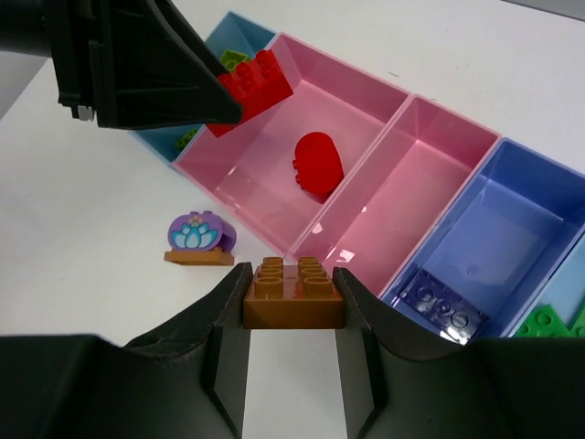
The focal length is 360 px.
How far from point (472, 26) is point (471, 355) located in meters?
0.421

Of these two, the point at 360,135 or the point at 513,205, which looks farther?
the point at 360,135

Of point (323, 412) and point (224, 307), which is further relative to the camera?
point (323, 412)

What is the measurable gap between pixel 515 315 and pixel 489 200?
11.8 cm

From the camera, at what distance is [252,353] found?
337mm

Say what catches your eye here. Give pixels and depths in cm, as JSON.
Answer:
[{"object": "brown brick", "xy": [292, 306], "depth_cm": 11.0}, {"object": "red brick", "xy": [260, 84], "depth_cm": 23.0}, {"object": "blue brick", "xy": [443, 306], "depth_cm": 28.9}, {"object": "pink bins", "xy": [384, 196], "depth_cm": 33.8}]

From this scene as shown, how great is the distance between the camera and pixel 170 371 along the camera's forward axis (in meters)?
0.050

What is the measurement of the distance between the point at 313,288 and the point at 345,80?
0.272 m

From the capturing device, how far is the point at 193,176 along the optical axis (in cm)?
35.5

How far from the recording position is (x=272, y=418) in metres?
0.315

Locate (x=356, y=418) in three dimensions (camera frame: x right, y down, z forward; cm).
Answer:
(1.5, 5.0, 9.1)

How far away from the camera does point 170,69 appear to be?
0.200 metres

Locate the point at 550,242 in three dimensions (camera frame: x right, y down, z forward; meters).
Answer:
(0.199, 0.015, 0.281)

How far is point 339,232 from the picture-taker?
1.083 ft

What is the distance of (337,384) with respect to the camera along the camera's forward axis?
0.307 m

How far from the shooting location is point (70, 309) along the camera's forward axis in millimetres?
417

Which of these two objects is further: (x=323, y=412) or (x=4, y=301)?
(x=4, y=301)

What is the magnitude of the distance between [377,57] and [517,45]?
13.5 cm
